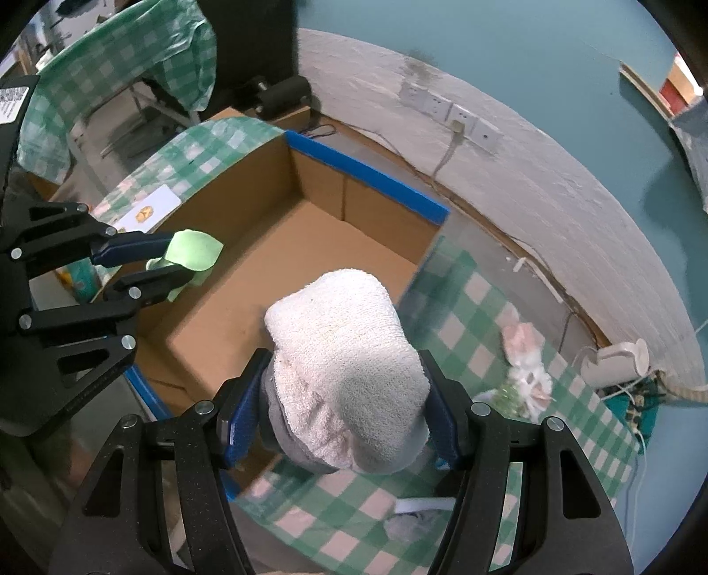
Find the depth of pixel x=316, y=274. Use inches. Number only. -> 13.3
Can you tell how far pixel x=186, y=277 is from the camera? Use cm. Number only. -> 14.9
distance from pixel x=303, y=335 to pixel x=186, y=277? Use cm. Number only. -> 10.5
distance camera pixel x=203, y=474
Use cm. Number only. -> 4.6
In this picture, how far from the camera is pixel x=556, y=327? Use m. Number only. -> 0.713
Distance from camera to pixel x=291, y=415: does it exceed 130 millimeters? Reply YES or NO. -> NO.
